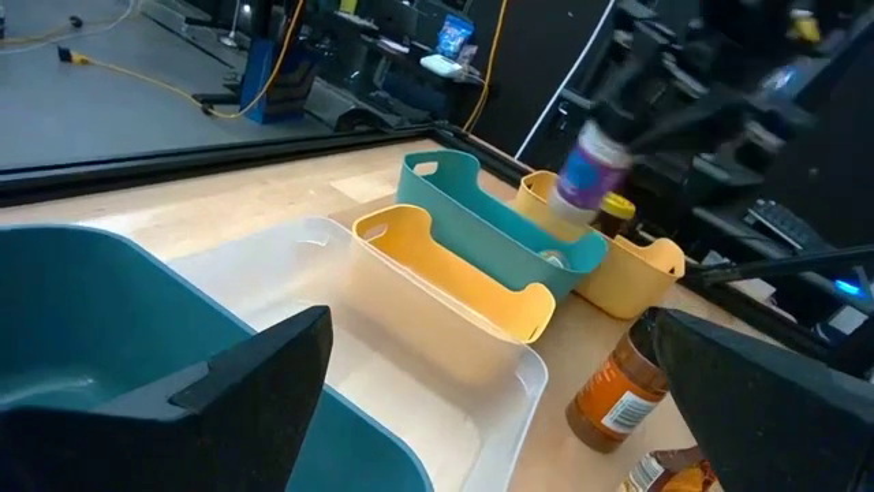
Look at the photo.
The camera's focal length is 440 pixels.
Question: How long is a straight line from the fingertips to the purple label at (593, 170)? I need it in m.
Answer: 0.284 meters

